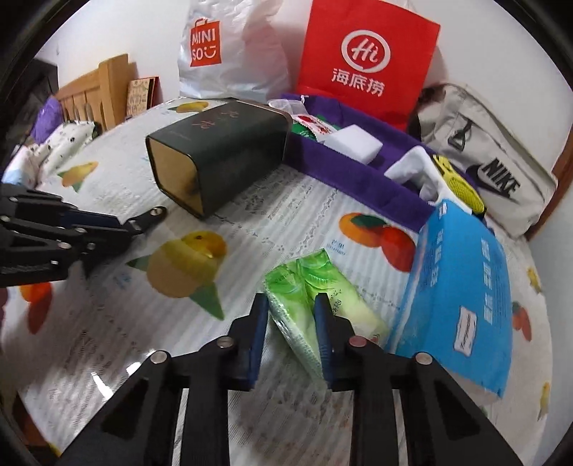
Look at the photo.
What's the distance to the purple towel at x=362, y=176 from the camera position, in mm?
Approximately 203 millimetres

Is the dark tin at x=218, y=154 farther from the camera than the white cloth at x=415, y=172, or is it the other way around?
The white cloth

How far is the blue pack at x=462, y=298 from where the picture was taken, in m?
Approximately 0.095 metres

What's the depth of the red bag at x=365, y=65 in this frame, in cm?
Approximately 27.1 centimetres

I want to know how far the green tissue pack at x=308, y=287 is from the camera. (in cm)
Approximately 12.4 centimetres

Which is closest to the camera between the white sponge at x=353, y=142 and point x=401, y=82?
The white sponge at x=353, y=142

